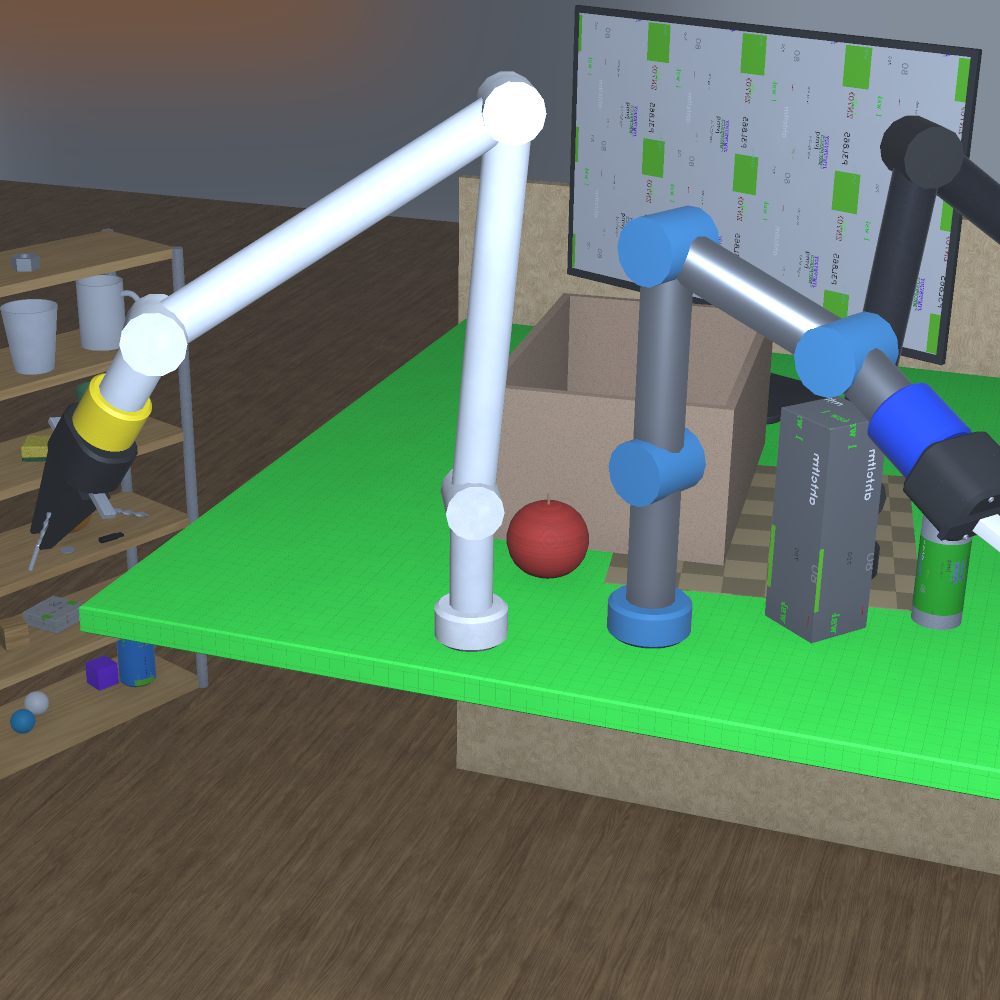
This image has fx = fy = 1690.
From where the picture was taken, the bottle located at (940, 580) is about 5.2 feet away.
Seen from the camera, the monitor located at (761, 153) lies at a depth of 7.0 feet.
Comparing the box located at (823, 520) with point (220, 255), the object at greater depth is point (220, 255).
Comparing how far point (548, 430) and point (221, 698) are from the camera, the farther is point (221, 698).
The image puts point (725, 209) at a depth of 7.2 feet.
In camera coordinates, point (598, 238) has a depth of 7.7 feet.
Point (563, 653) lies at roughly 5.1 feet from the camera.
